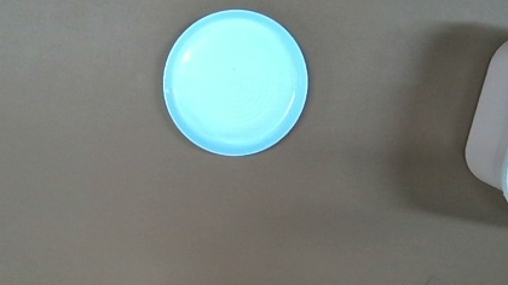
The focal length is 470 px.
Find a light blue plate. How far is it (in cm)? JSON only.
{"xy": [235, 71], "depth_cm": 60.9}
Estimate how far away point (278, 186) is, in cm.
64.5
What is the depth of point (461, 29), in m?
0.603
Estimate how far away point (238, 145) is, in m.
0.624
